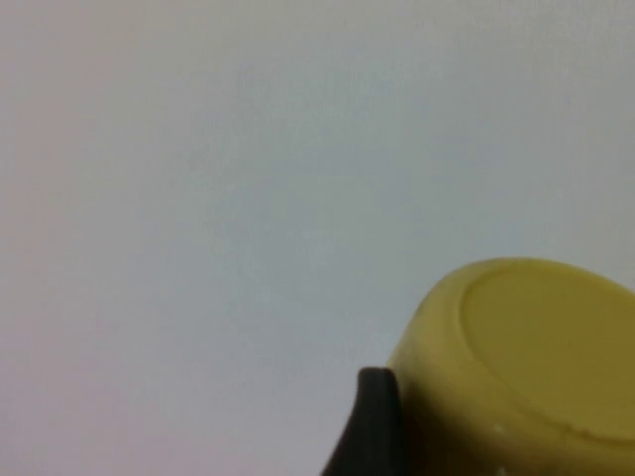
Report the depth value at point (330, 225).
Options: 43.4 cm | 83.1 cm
43.4 cm
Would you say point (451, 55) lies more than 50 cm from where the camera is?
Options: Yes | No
No
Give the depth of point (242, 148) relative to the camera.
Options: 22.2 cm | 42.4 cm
42.4 cm
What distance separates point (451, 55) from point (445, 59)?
0.5 cm
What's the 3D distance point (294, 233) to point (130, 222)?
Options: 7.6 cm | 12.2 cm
12.2 cm
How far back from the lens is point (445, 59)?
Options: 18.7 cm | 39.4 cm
39.4 cm
